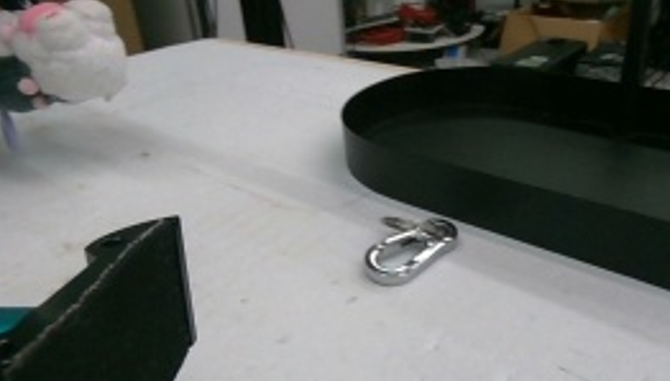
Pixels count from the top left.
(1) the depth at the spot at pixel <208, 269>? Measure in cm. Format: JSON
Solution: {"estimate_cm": 25}
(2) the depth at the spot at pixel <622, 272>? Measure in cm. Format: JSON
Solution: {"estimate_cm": 21}
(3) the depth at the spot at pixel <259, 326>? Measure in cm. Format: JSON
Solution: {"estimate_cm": 21}
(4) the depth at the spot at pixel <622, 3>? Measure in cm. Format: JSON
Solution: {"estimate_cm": 242}
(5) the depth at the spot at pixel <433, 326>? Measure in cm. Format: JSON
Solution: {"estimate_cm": 20}
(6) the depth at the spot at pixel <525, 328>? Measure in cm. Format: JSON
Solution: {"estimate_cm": 19}
